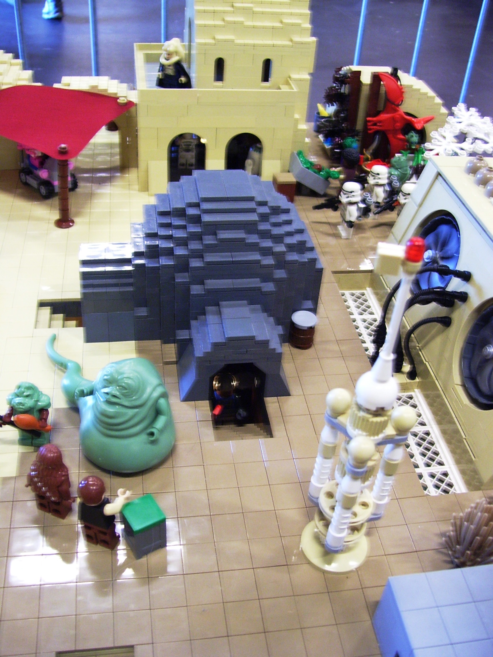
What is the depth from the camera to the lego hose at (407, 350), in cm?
43.8
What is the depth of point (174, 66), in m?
0.55
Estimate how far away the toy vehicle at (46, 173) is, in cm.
57.4
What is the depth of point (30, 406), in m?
0.34
